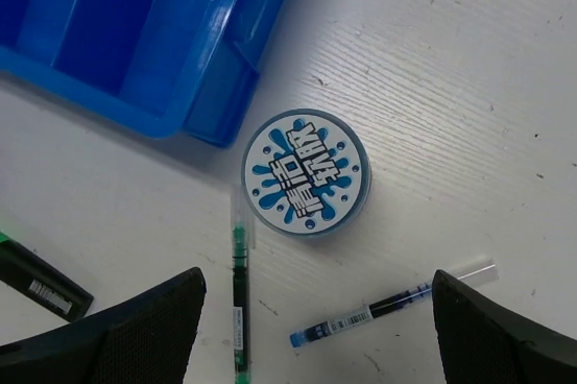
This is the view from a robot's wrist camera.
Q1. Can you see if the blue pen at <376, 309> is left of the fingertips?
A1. No

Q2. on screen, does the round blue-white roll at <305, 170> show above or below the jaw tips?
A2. Above

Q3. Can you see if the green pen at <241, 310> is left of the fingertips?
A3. Yes

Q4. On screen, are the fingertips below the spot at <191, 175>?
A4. Yes

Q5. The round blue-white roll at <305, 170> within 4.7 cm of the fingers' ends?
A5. No

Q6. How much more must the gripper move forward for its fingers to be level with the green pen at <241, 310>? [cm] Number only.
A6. 5.1

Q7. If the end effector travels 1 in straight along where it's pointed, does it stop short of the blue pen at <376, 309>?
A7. Yes

